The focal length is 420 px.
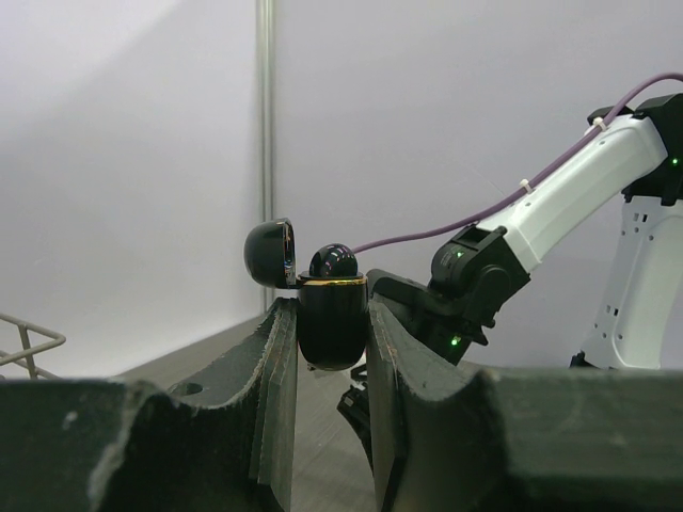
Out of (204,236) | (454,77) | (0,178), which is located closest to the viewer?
(0,178)

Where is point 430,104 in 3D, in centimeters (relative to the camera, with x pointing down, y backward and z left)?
(-30.5, -82.6, -17.4)

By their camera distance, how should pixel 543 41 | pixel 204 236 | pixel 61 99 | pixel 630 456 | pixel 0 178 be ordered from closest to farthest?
1. pixel 630 456
2. pixel 0 178
3. pixel 61 99
4. pixel 543 41
5. pixel 204 236

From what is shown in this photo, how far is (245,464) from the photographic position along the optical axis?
0.202 feet

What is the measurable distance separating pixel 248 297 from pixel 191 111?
0.457m

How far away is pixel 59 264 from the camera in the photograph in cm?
67.2

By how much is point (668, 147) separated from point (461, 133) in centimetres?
44.7

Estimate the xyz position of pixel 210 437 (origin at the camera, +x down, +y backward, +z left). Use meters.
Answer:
(0.021, -0.049, 0.015)

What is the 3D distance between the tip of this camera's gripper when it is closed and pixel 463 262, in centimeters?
25.1

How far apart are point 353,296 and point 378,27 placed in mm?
879

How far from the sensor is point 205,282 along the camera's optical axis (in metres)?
0.937

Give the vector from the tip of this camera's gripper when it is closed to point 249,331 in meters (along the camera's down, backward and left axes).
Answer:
(0.151, -0.822, 0.213)

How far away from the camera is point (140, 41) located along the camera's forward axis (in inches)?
29.16

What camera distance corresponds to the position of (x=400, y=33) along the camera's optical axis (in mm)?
837

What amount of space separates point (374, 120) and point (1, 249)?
2.277 feet

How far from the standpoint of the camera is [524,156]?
754 mm

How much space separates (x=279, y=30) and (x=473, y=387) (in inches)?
43.64

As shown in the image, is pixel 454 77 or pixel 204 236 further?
pixel 204 236

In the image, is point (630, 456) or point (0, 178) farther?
point (0, 178)

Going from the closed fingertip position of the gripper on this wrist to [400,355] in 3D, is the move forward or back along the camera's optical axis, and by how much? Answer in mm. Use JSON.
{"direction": "back", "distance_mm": 56}

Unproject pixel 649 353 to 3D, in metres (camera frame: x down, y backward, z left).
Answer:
(0.101, -0.440, -0.326)

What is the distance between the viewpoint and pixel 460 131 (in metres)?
0.805

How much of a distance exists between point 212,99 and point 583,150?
2.467 feet

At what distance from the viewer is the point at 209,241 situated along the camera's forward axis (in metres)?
0.937

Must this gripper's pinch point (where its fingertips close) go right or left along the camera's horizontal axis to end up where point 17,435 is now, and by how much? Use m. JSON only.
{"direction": "left", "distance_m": 0.021}

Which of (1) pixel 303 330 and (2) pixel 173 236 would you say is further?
(2) pixel 173 236

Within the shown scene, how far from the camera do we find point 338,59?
918 millimetres
